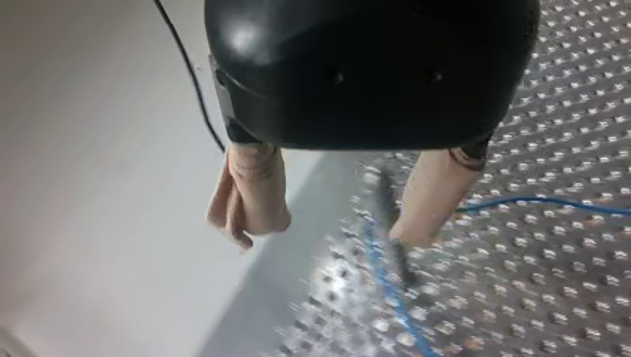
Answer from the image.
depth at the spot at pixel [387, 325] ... 32.4 cm
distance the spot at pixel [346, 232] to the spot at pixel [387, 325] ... 7.8 cm
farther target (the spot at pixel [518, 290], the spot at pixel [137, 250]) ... The spot at pixel [137, 250]
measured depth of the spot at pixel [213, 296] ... 36.7 cm
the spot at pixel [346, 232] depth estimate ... 36.2 cm
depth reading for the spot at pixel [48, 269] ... 41.5 cm
